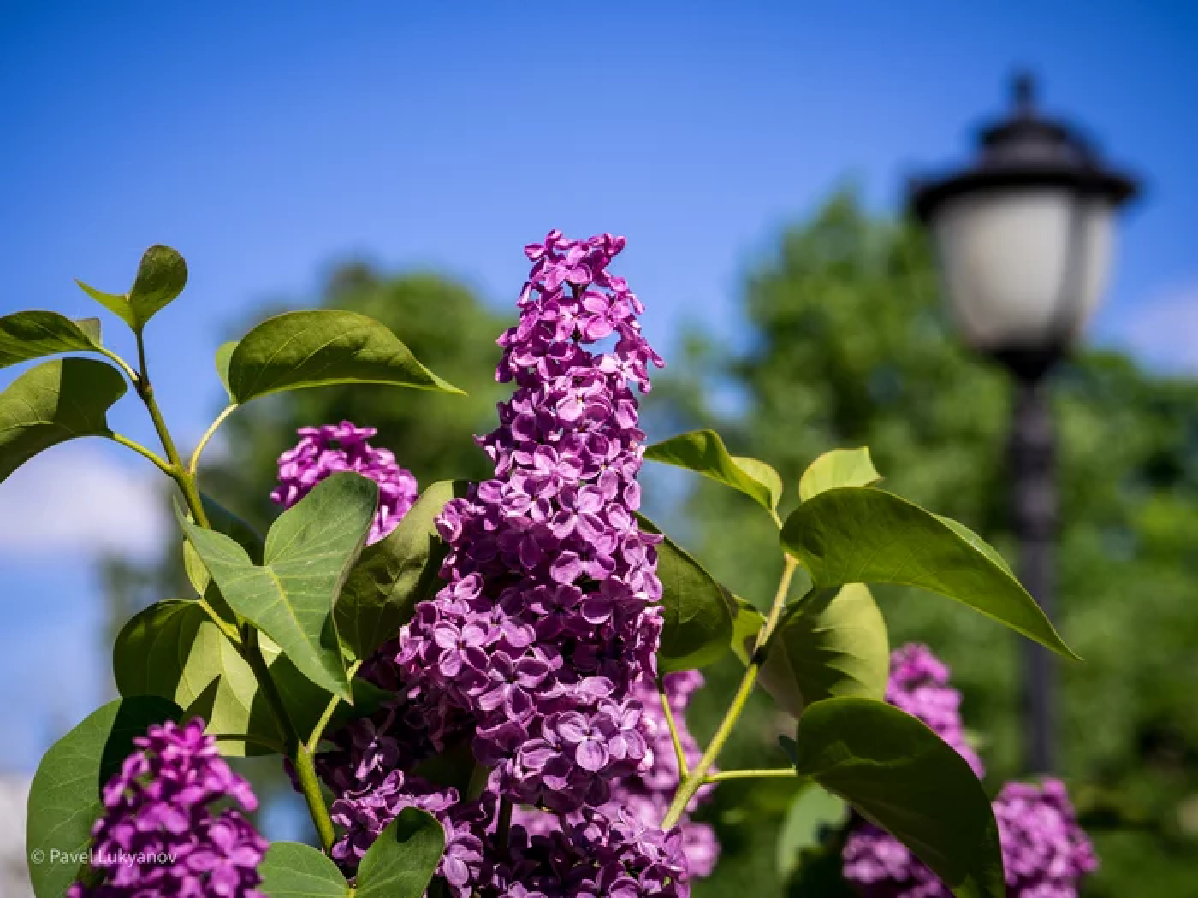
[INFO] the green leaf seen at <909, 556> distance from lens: 22.7 inches.
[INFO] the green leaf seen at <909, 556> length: 3.3 inches.
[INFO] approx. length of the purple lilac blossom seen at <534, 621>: 6.8 inches.
